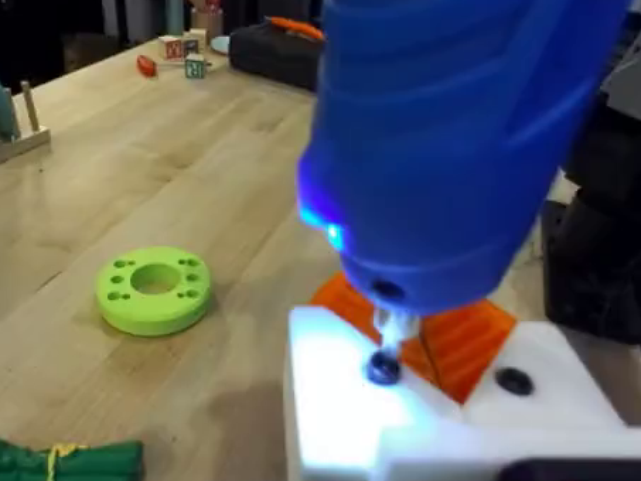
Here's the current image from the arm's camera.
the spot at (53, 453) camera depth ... 264 mm
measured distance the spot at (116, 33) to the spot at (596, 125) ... 3357 mm
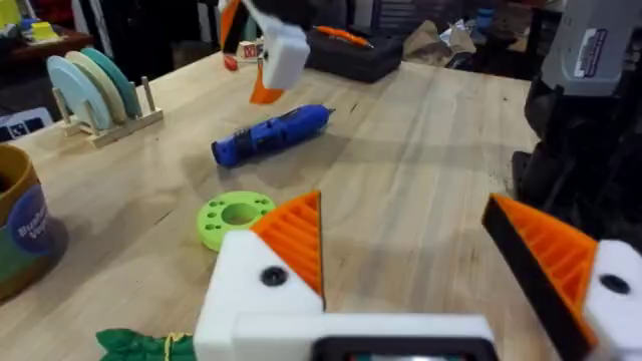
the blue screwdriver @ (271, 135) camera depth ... 525 mm
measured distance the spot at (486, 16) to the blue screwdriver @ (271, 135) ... 1609 mm
